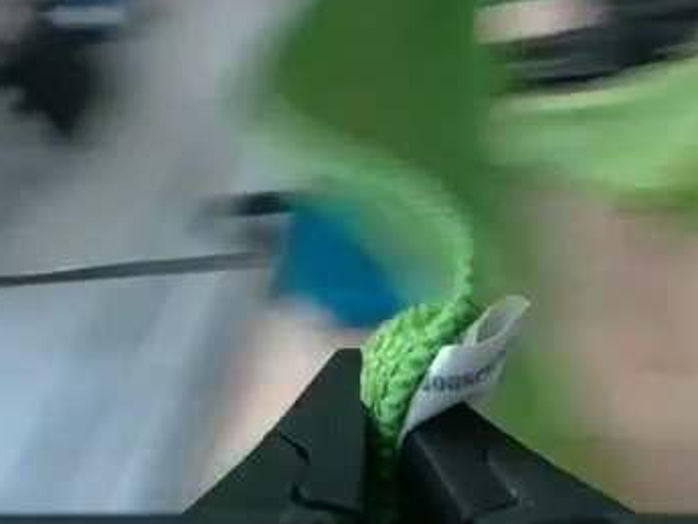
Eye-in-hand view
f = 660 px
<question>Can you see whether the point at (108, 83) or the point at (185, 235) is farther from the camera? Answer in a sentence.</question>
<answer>Between the point at (108, 83) and the point at (185, 235), the more distant from the lens is the point at (108, 83).</answer>
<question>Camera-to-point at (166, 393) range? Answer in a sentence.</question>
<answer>The picture puts the point at (166, 393) at a depth of 1.96 meters.</answer>
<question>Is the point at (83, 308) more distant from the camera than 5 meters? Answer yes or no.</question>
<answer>No</answer>
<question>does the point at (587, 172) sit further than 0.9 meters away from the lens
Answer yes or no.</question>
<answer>No</answer>
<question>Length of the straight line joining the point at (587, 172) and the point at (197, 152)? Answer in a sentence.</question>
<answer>In the real scene, the point at (587, 172) and the point at (197, 152) are separated by 2.44 meters, point to point.</answer>
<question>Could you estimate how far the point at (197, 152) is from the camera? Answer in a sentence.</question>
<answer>The picture puts the point at (197, 152) at a depth of 2.85 meters.</answer>
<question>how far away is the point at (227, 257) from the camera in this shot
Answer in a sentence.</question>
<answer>From the viewpoint of this photo, the point at (227, 257) is 2.29 meters away.</answer>
